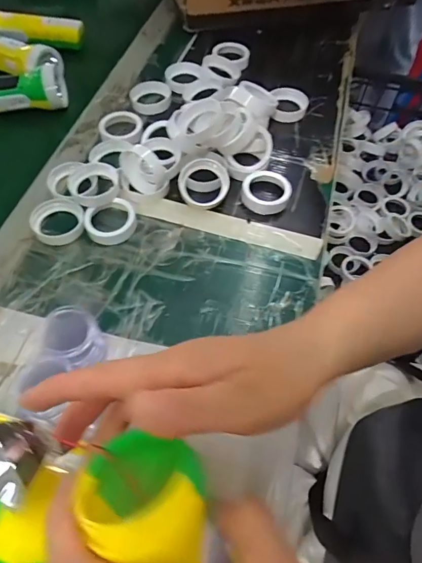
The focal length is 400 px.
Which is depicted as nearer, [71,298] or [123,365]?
[123,365]

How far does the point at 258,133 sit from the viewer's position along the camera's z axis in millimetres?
453

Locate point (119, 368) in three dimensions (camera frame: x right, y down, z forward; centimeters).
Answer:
(-4.4, 4.2, 18.9)

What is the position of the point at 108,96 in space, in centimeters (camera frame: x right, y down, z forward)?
(-13.8, -24.9, 53.0)

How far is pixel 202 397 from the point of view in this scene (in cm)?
17.5

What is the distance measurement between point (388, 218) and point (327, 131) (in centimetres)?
28.3

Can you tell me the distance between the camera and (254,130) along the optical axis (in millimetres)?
453

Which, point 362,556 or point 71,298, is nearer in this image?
point 362,556

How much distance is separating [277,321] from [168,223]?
0.16 m

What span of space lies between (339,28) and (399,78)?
194 mm

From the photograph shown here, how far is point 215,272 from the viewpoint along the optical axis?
0.40 metres

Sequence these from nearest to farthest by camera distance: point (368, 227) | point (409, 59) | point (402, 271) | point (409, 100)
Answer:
point (402, 271) → point (368, 227) → point (409, 100) → point (409, 59)

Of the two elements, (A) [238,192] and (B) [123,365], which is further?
(A) [238,192]

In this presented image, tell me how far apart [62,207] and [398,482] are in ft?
1.36

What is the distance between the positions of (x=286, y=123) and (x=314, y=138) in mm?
44

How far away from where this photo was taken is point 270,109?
19.17 inches

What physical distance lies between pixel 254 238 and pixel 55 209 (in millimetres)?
219

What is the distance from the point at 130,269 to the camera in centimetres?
40.2

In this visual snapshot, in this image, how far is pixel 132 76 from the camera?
1.829 feet

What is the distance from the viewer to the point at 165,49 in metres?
0.62

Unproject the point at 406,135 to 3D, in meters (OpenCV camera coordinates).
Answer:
(0.393, -0.294, 0.813)

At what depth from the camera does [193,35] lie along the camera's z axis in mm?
627

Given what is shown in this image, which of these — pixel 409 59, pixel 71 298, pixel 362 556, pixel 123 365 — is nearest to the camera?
pixel 123 365
